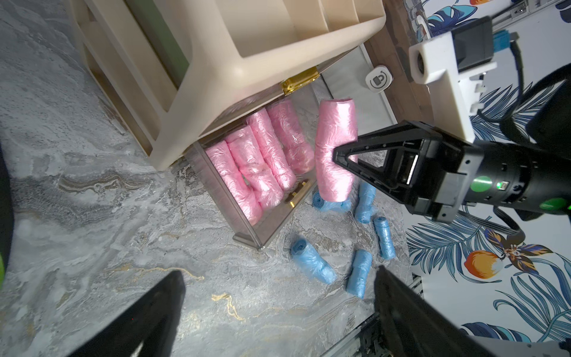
Query: Under the convention that brightness falls off with distance from the lens in a depth image, which object shows up more dimly, the pink roll seen at [337, 118] or the blue roll seen at [316, 268]?
A: the blue roll
B: the pink roll
Result: A
Query: With focus locked on the pink roll seen at [337, 118], does the blue roll seen at [316, 268] sit behind the focus or in front of the focus?
A: behind the focus
B: in front of the focus
Result: A
